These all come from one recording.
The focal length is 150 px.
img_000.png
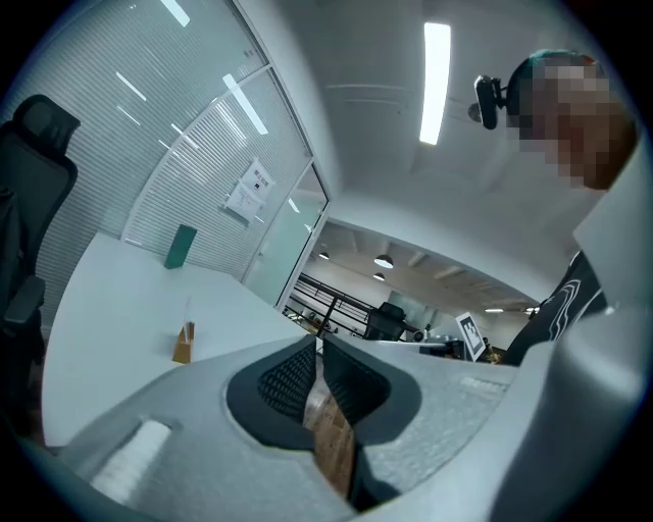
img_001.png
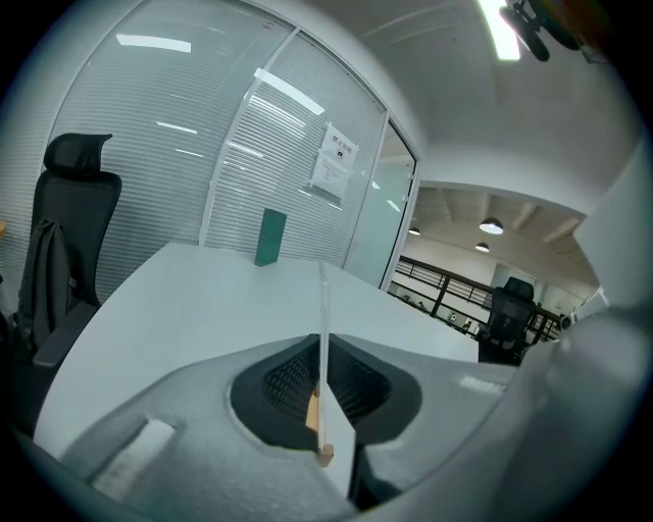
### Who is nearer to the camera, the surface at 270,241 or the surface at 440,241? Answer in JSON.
{"answer": "surface at 270,241"}

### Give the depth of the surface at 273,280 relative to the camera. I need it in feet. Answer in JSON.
{"answer_ft": 1.8}

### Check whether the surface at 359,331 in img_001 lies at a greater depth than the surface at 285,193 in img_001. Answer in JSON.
{"answer": false}

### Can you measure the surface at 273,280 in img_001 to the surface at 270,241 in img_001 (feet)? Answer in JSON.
{"answer_ft": 0.7}

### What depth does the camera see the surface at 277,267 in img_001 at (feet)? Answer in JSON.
{"answer_ft": 2.4}

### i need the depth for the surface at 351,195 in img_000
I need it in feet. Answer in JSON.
{"answer_ft": 8.8}

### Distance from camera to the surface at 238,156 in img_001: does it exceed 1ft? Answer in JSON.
{"answer": true}

